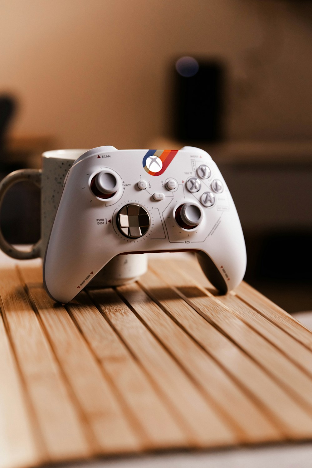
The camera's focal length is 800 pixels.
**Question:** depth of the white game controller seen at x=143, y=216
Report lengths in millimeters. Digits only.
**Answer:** 600

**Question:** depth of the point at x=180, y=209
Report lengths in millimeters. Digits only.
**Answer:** 608

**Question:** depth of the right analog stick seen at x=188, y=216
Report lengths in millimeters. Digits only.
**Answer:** 606

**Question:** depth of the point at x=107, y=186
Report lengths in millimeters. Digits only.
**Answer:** 589

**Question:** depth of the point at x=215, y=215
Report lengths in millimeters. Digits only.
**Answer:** 622

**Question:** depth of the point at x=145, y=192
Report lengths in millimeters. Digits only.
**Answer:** 603

